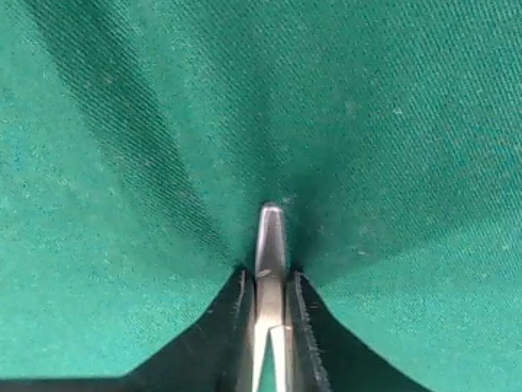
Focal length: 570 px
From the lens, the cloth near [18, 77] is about 4.1in away.
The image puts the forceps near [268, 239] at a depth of 5.2in.
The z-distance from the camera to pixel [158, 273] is 5.7in.
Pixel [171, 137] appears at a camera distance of 4.5in.
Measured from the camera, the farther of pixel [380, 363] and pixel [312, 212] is pixel [312, 212].
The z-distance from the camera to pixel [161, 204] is 5.0in.
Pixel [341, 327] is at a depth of 4.0in.
